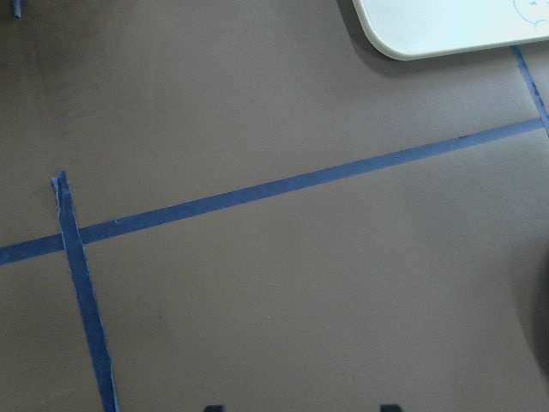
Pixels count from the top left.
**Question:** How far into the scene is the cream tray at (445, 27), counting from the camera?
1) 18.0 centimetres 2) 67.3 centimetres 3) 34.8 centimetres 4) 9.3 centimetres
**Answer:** 3) 34.8 centimetres

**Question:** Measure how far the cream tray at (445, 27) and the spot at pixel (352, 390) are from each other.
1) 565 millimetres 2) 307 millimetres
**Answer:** 2) 307 millimetres

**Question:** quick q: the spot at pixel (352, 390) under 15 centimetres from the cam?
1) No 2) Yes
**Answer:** 1) No

